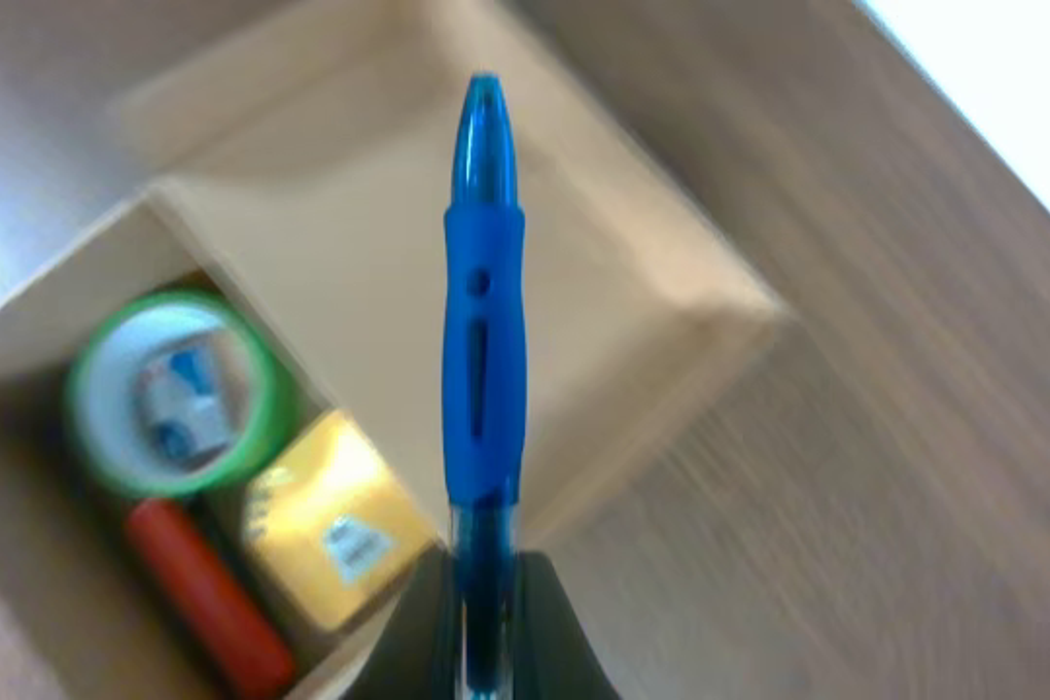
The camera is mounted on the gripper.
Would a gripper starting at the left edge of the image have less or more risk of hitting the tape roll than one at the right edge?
more

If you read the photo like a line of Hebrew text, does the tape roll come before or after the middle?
after

